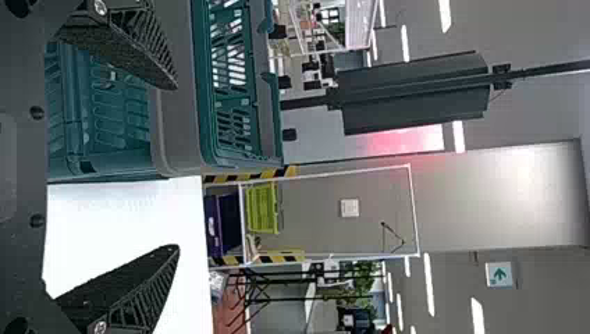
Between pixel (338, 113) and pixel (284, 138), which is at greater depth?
pixel (338, 113)
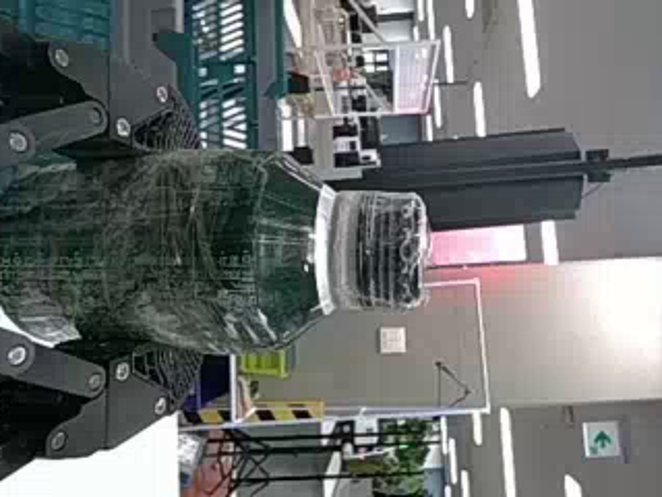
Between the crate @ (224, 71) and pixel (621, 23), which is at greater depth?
pixel (621, 23)
